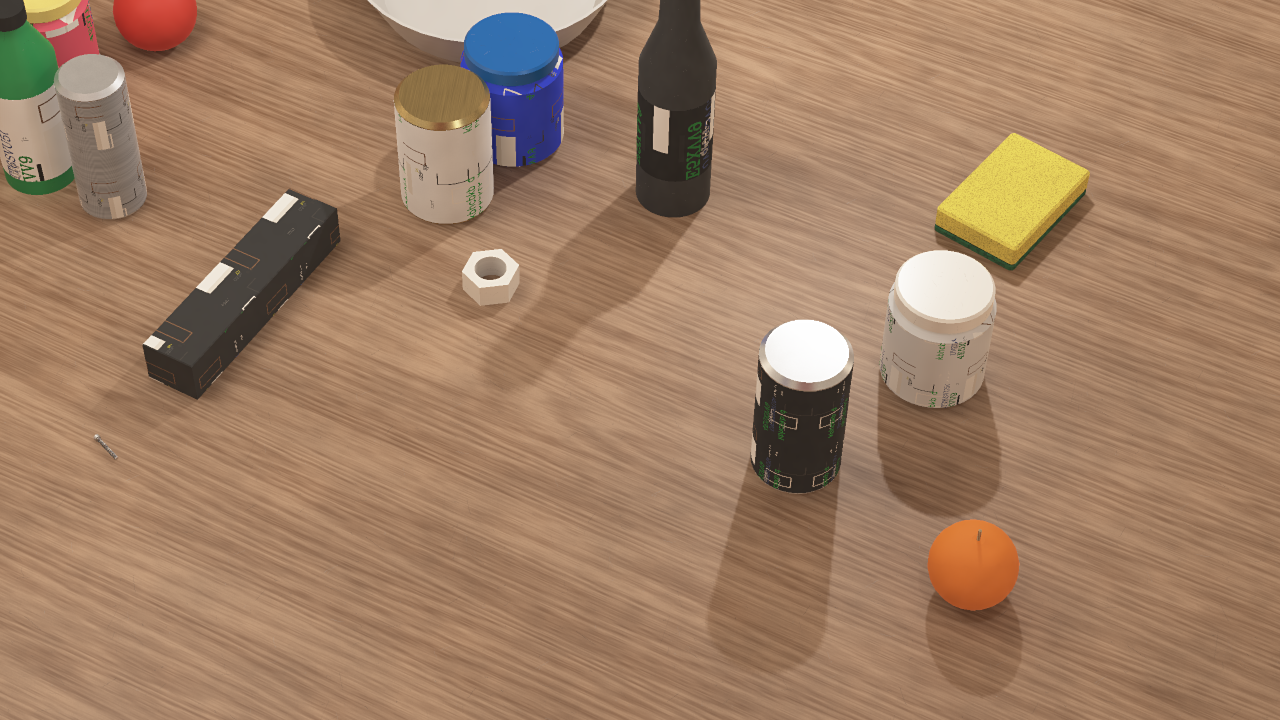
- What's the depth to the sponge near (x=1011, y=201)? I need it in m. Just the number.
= 1.91
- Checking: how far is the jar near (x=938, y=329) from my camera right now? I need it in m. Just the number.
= 1.73
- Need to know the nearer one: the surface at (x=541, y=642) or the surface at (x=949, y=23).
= surface at (x=541, y=642)
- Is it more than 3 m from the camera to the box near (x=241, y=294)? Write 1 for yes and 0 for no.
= 0
